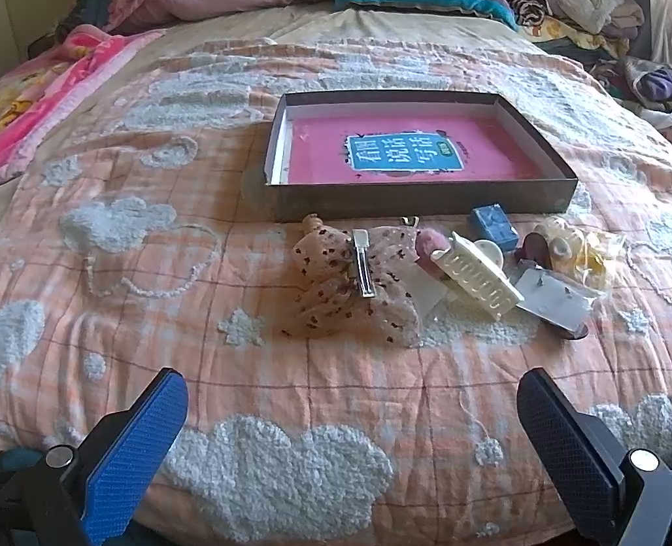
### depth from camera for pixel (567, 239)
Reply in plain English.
In camera coordinates, pixel (567, 239) has a depth of 30.5 centimeters.

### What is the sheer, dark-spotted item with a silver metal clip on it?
A bow hair clip

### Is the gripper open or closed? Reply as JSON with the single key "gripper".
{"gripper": "open"}

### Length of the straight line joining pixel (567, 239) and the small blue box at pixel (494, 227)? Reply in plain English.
The vector from pixel (567, 239) to the small blue box at pixel (494, 227) has a length of 6.7 centimeters.

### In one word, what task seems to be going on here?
Tidying

